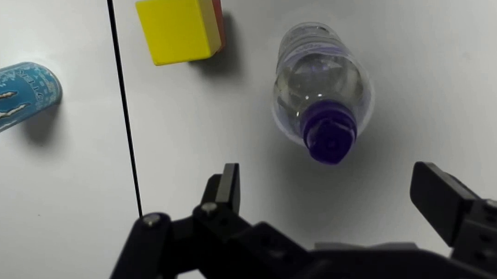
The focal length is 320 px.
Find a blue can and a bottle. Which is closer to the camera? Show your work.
Blue can: at (17, 94), depth: about 36.9 cm
Bottle: at (320, 80), depth: about 20.9 cm
Depths: 20.9 < 36.9
Closer: bottle
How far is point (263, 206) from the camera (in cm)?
50.5
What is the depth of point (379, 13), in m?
0.368
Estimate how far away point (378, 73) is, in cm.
39.8
